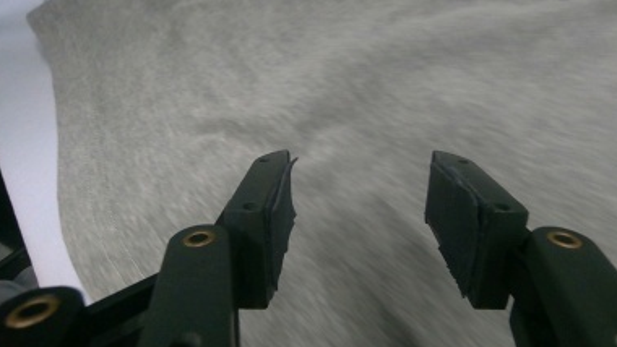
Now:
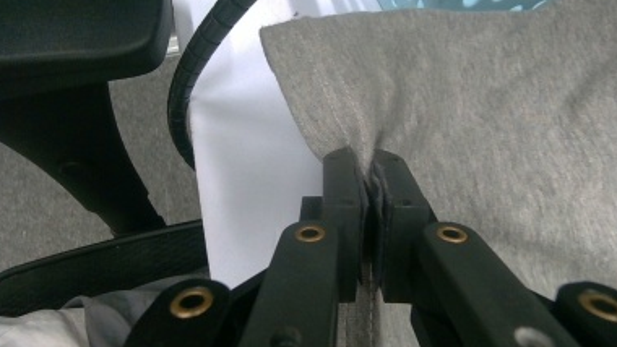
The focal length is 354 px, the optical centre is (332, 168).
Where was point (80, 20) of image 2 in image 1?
out of view
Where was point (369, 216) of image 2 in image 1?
on the gripper
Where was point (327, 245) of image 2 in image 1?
on the gripper
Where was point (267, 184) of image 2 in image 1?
[29, 53]
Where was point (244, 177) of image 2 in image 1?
[9, 57]
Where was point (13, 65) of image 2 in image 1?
out of view
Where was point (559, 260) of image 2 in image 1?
[271, 6]
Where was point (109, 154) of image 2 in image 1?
out of view
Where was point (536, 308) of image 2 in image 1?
on the gripper
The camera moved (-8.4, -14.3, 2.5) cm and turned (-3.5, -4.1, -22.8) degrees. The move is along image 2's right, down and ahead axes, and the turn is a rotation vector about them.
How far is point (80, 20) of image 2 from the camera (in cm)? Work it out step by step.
Same point in image 1: out of view, so can't triangulate
Depth ≈ 18.0 cm
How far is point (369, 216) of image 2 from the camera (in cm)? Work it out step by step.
Same point in image 1: it moves with the camera, so can't triangulate
Depth ≈ 9.4 cm
